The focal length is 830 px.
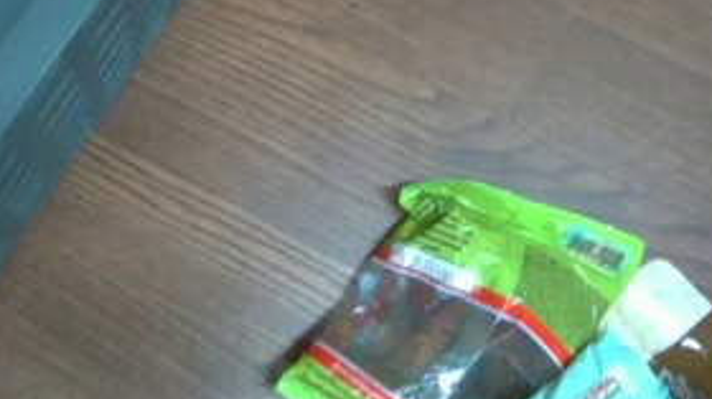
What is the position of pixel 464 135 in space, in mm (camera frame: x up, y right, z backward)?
(40, 65, -515)

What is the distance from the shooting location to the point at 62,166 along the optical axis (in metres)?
0.43

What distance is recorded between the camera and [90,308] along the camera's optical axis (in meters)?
0.47

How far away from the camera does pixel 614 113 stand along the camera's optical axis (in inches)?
20.95

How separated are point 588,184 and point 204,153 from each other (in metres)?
0.23

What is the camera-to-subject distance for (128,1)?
0.31 meters

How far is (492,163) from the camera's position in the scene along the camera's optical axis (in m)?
0.52

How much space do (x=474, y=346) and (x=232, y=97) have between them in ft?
0.65

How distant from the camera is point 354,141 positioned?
1.654ft

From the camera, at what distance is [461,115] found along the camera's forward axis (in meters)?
0.52

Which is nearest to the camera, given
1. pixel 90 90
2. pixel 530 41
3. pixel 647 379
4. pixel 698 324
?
pixel 90 90

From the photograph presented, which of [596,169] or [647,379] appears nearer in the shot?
[647,379]

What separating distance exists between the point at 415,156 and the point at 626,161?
13.2cm

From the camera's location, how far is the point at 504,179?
515 millimetres

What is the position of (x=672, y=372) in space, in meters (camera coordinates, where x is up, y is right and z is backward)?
(-0.096, 0.177, -0.499)

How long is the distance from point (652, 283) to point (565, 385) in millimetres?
87

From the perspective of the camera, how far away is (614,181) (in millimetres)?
526

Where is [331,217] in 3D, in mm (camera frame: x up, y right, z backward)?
(-10, -16, -496)

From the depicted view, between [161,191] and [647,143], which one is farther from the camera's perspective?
[647,143]

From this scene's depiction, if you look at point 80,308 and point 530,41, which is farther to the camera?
point 530,41

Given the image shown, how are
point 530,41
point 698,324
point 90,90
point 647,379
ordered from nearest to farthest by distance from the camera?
point 90,90, point 647,379, point 698,324, point 530,41

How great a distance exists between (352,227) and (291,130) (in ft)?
0.22

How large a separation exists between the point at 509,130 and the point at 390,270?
0.12 meters
